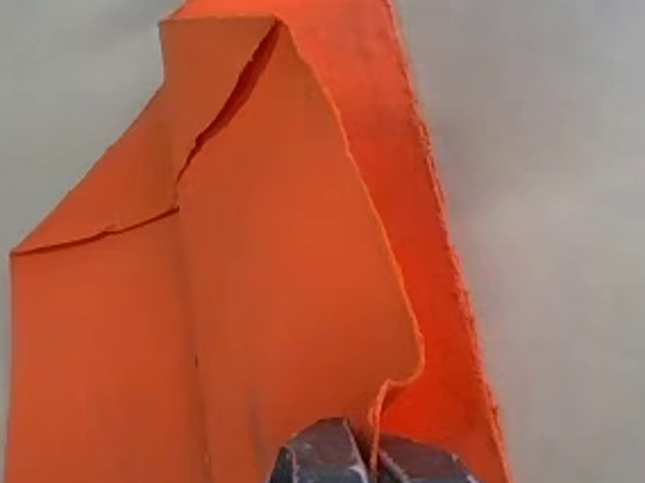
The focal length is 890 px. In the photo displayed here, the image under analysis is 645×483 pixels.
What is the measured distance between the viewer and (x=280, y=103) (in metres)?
0.139

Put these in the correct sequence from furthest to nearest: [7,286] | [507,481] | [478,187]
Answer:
[7,286], [478,187], [507,481]

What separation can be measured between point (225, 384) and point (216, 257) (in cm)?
2.2

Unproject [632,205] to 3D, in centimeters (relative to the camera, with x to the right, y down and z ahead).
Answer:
(3.9, -0.4, 11.4)

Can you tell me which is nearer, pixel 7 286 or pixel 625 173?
pixel 625 173

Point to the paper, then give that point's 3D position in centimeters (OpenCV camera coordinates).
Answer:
[212,400], at (-1.5, 2.1, 11.7)

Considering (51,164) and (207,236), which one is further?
(51,164)

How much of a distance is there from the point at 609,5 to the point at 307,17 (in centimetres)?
4.7

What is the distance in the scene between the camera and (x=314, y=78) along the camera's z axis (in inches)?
5.38

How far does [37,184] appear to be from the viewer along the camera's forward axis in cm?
16.9

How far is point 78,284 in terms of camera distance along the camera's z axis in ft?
0.468

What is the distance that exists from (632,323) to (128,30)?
0.122m

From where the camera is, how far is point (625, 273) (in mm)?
109

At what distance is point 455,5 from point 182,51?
0.045 meters

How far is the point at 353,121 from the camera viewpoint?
5.24 inches

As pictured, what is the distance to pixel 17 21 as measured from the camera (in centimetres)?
20.6

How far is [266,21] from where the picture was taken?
0.481 feet

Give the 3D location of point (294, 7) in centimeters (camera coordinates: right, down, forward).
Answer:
(-0.5, -3.8, 15.3)
